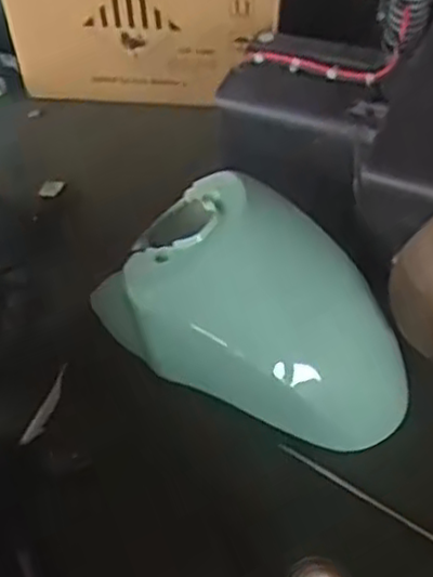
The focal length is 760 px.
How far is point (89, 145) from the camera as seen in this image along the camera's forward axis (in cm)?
117.3

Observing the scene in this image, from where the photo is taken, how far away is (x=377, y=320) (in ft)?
2.981

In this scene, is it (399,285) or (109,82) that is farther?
(109,82)

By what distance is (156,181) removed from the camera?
1.177 meters

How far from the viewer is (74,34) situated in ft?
3.593

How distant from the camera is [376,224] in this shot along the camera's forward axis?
0.932 m

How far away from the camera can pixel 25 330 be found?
0.909 m

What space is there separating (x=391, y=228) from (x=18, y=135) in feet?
1.928

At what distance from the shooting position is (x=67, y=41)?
110.1 centimetres

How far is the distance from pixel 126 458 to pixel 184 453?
6.8 cm

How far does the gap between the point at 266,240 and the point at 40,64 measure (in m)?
0.479

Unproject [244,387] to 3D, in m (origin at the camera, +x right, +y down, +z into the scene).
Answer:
(0.033, 0.118, 0.900)

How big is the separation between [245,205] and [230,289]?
0.094 metres

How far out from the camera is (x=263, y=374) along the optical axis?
35.49 inches

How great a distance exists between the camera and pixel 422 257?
2.756 feet

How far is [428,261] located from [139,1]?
1.723 ft

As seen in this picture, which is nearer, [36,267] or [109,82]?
[36,267]

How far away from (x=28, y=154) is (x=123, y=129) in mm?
157

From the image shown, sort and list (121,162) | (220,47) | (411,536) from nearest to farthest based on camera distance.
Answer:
(411,536), (220,47), (121,162)

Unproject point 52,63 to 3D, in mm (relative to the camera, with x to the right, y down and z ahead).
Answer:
(-232, -315, 1123)

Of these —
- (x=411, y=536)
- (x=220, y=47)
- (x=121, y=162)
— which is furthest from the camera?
(x=121, y=162)

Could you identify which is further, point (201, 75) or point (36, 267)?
point (201, 75)

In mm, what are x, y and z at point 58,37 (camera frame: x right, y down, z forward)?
(-218, -344, 1102)
